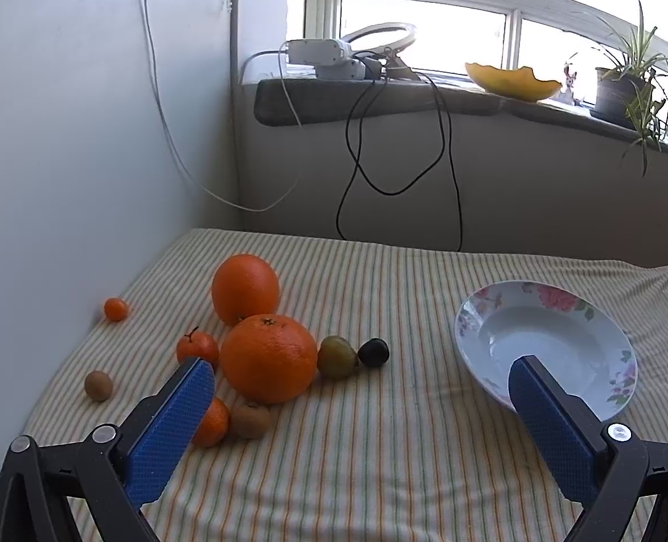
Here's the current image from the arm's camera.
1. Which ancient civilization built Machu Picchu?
Machu Picchu was built by the Inca civilization.
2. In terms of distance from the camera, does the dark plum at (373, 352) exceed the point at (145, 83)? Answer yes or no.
no
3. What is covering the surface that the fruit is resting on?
A striped cloth.
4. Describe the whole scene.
Several round fruits, mostly orange with a few brown, green and black ones, are grouped on the left of a striped cloth, and a white floral plate is on the right. Behind them is a windowsill with a yellow dish, a plant and some electrical equipment with hanging cables. Two blue-padded gripper fingers reach in from the bottom of the view.
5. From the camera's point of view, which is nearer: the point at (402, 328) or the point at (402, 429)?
the point at (402, 429)
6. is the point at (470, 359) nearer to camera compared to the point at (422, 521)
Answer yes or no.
no
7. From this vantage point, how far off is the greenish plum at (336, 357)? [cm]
approximately 27.0 centimeters
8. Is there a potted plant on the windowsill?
Yes, a plant in a dark pot sits on the right side of the windowsill.
